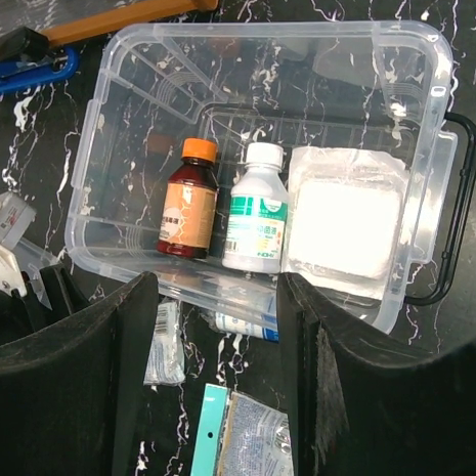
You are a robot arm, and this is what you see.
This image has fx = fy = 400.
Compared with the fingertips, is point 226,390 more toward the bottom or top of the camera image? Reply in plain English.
Point 226,390 is closer to the bottom edge than the fingertips.

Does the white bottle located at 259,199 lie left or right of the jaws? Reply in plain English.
The white bottle located at 259,199 lies to the gripper's right.

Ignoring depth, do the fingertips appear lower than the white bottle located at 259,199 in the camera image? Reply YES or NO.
YES.

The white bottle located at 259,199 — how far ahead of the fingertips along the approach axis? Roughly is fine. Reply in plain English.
Looking down the gripper's axis, the fingertips are behind the white bottle located at 259,199 by 13 cm.

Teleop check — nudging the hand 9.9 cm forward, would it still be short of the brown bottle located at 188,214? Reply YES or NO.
YES

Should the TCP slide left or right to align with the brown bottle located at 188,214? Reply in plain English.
Compared with the jaws, the brown bottle located at 188,214 is off to the left.

